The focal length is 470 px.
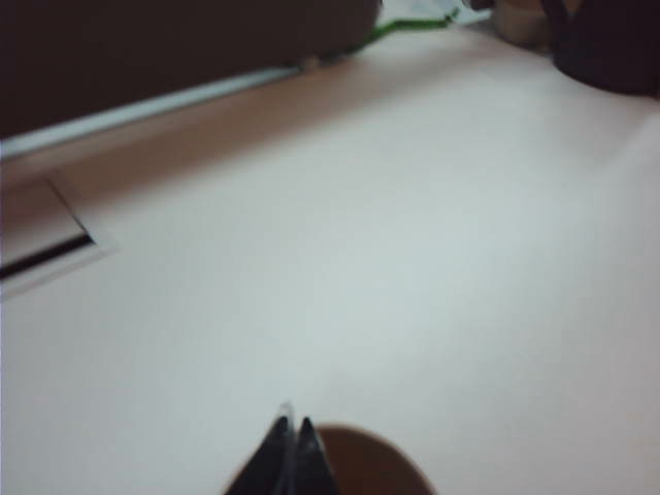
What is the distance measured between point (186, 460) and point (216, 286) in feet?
0.382

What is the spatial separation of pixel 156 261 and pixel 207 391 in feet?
0.369

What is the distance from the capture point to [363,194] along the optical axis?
1.349 feet

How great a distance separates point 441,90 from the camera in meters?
0.570

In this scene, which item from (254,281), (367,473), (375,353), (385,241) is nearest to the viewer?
(367,473)

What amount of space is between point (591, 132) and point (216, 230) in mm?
429

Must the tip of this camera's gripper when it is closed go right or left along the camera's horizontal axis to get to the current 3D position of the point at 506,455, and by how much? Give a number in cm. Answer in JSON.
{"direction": "right", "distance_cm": 10.2}

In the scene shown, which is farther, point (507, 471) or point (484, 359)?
point (484, 359)

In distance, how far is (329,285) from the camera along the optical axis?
1.095 ft

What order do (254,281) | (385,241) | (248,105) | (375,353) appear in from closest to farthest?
1. (375,353)
2. (254,281)
3. (385,241)
4. (248,105)

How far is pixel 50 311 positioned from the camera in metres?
0.299

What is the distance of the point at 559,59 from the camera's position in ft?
2.123

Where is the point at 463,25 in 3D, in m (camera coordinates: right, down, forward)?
(0.196, -0.352, 0.740)

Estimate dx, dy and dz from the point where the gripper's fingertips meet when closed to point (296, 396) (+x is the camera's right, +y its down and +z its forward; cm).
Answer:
(-1.5, 4.8, 17.8)

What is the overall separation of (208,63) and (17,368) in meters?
0.321

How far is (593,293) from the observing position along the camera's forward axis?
1.151ft

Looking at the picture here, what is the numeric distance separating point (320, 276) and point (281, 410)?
0.104 meters

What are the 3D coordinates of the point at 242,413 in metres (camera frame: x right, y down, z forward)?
(-0.054, 0.092, 0.263)

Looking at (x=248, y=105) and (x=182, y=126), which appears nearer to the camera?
(x=182, y=126)

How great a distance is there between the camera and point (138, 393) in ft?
0.874

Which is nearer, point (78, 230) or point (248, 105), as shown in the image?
point (78, 230)

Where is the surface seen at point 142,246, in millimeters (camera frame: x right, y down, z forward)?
(-144, -1, 344)

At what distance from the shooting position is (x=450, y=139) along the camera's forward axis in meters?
0.489

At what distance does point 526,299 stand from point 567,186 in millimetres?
166

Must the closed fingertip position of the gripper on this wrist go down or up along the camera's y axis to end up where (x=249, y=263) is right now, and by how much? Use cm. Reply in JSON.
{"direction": "up", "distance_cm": 2.7}

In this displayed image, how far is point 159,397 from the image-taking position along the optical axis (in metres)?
0.265

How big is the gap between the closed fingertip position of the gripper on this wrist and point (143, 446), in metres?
0.189
